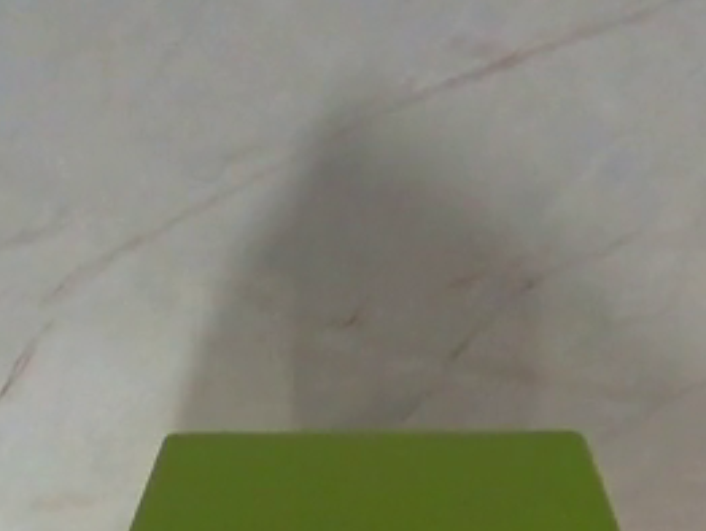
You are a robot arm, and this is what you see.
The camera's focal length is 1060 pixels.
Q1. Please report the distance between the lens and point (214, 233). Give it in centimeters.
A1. 14.1 cm

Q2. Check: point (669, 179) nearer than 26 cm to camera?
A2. yes

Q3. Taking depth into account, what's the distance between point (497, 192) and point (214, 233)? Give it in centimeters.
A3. 3.8 cm

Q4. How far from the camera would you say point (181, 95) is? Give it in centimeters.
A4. 13.8 cm

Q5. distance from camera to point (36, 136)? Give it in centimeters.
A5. 13.9 cm

